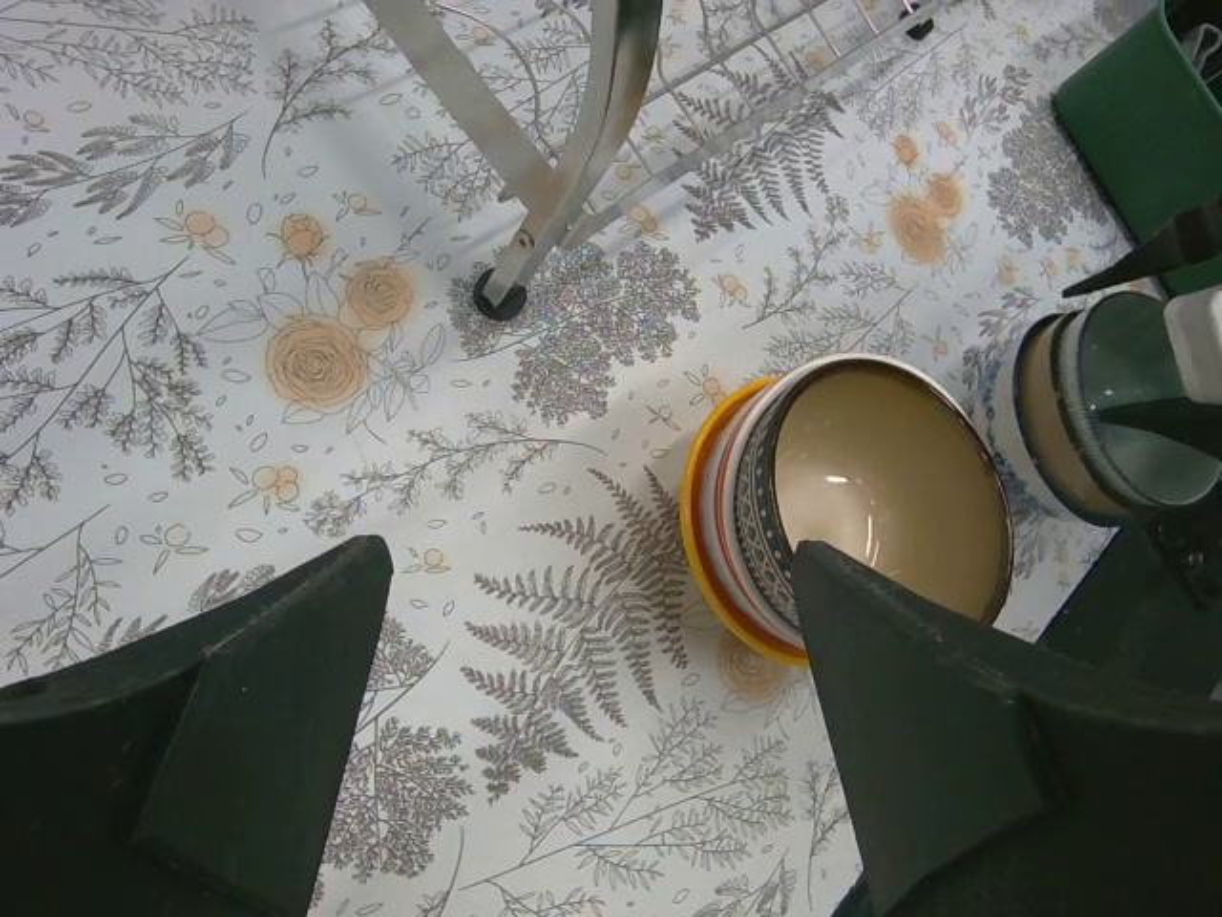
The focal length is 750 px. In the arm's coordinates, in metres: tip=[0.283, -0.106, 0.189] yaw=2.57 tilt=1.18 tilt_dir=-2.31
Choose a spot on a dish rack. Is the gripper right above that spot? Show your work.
Dish rack: pixel (592, 104)
Spot straight below the gripper: (427, 612)
Offset right in the image ≈ 0.011 m
Offset up in the image ≈ 0.134 m
Image right, in the arm's axes = (cos(yaw), sin(yaw)) = (cos(2.57), sin(2.57)) = (-0.841, 0.541)
Image up, in the arm's axes = (-sin(yaw), cos(yaw)) = (-0.541, -0.841)
Move = offset right * image right + offset up * image up = 0.011 * (-0.841, 0.541) + 0.134 * (-0.541, -0.841) = (-0.082, -0.107) m
Goal = tip + move = (0.283, -0.106) + (-0.082, -0.107) = (0.201, -0.213) m
Length of the move = sqrt((-0.082)^2 + (-0.107)^2) = 0.135 m
Lined up (within 0.02 m)? 0.135 >= 0.02, so no
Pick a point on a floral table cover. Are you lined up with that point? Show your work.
Floral table cover: pixel (252, 371)
Spot straight below the gripper: (427, 612)
Offset right in the image ≈ -0.076 m
Offset up in the image ≈ 0.090 m
Image right, in the arm's axes = (cos(yaw), sin(yaw)) = (cos(2.57), sin(2.57)) = (-0.841, 0.541)
Image up, in the arm's axes = (-sin(yaw), cos(yaw)) = (-0.541, -0.841)
Move = offset right * image right + offset up * image up = -0.076 * (-0.841, 0.541) + 0.090 * (-0.541, -0.841) = (0.015, -0.117) m
Goal = tip + move = (0.283, -0.106) + (0.015, -0.117) = (0.298, -0.223) m
Length of the move = sqrt(0.015^2 + (-0.117)^2) = 0.118 m
Lined up (within 0.02 m)? 0.118 >= 0.02, so no
